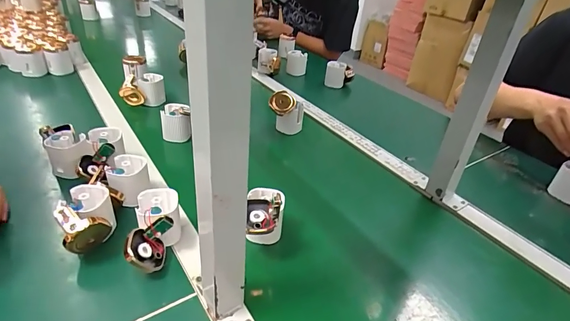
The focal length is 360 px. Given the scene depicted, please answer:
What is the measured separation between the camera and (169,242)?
0.500 metres

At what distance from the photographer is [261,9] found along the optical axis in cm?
150.1

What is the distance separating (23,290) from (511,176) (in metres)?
0.858

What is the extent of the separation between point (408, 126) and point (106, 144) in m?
0.908

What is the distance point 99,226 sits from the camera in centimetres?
45.9

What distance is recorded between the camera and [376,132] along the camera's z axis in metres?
1.200

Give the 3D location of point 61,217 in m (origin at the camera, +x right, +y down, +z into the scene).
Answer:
(-0.281, 0.072, 0.449)

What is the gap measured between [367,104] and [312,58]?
23.0 centimetres

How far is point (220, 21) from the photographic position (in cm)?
24.0

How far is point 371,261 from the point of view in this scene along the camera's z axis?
53.2cm

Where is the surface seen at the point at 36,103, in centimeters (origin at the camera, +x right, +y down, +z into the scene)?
(-69.9, -15.9, 100.6)

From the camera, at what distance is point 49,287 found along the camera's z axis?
450 mm

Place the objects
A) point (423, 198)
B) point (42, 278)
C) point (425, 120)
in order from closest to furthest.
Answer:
point (42, 278) < point (423, 198) < point (425, 120)

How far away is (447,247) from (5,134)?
3.989 feet

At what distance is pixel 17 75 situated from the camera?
1.004m

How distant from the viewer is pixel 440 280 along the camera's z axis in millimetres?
575

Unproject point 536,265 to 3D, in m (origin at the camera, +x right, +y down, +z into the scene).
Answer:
(0.384, 0.160, 0.544)

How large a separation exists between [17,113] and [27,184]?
23.9cm

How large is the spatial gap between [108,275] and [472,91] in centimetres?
58.4

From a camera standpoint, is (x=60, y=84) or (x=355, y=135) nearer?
(x=355, y=135)

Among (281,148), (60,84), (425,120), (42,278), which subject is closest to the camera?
(42,278)

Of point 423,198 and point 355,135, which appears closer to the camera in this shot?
point 423,198
